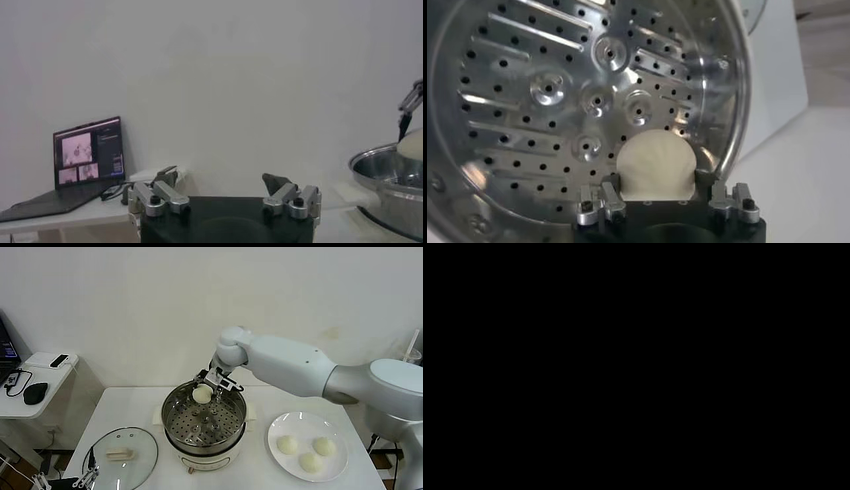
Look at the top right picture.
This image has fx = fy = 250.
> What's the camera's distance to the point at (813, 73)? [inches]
30.4
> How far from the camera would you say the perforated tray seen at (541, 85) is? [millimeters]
241
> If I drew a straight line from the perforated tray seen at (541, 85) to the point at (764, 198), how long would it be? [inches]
18.4
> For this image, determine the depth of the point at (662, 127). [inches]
11.8
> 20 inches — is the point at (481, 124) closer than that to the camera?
Yes.
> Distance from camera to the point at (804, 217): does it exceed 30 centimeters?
Yes.
